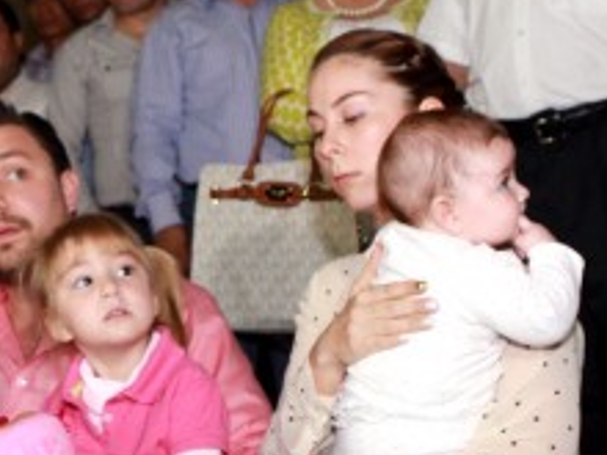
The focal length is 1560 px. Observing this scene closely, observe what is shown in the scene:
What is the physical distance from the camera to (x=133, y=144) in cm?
399

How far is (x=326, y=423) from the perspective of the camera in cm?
185

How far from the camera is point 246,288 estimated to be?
338cm

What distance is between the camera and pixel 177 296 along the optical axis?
231 cm

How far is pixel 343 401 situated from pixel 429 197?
0.25 metres

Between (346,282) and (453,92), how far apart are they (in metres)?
0.30

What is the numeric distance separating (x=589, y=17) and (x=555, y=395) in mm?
1542

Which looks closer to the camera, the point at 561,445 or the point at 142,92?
the point at 561,445

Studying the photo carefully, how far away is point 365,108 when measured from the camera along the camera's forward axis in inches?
82.2

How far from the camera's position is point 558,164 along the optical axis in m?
3.17

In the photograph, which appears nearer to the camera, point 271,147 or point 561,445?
point 561,445

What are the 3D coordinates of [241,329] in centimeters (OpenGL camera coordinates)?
(-14, -22, -340)

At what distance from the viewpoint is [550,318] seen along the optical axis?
1717 millimetres

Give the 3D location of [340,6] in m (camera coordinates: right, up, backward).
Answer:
(0.08, 0.50, -3.57)

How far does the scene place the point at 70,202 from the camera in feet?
8.87

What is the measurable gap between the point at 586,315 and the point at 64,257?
1.42m

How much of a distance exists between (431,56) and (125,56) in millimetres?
2414

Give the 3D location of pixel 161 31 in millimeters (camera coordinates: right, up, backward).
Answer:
(-362, 500, -3962)

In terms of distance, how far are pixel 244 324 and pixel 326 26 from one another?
0.70 m

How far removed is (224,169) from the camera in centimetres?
343
